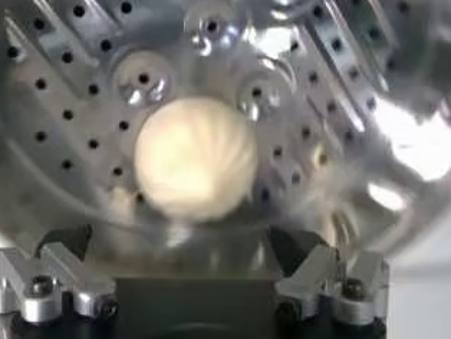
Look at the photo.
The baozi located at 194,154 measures 7.0 centimeters across.
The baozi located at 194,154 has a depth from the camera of 26.3 centimeters.
